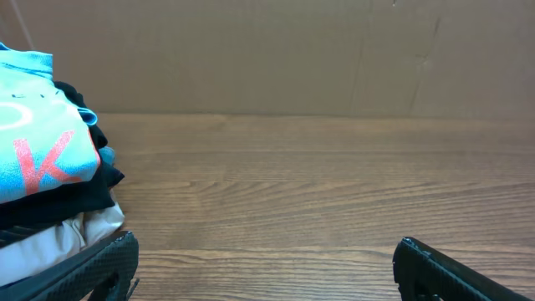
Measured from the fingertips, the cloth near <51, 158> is 19 cm away.
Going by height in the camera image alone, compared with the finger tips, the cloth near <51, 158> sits higher.
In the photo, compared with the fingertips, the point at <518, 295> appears lower.
